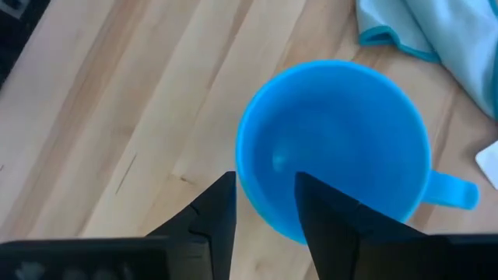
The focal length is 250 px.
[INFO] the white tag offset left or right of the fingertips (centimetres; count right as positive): 17
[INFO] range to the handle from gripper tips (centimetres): 8
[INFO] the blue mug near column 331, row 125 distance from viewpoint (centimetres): 16
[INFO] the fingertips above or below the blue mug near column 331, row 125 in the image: below
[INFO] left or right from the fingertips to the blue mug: right
